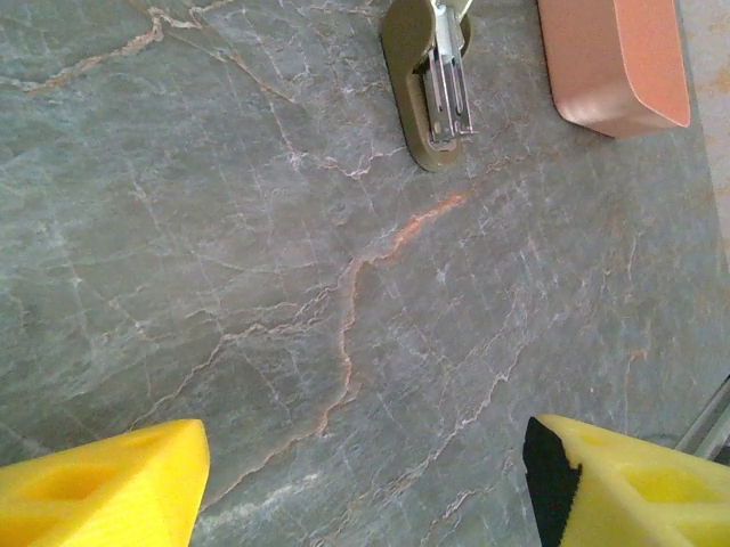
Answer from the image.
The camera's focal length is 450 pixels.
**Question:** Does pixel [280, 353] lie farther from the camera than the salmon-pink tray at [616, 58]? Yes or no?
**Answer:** no

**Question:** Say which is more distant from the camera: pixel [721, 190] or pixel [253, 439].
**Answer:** pixel [721, 190]

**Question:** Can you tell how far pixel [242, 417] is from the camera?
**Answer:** approx. 12.4 centimeters

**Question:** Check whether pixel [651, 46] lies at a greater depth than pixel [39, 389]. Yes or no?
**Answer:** yes

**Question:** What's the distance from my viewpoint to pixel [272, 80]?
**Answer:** approx. 14.5 centimeters

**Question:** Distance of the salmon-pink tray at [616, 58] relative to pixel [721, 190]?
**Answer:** approx. 46.2 centimeters

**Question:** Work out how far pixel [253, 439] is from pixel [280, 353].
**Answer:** approx. 2.5 centimeters

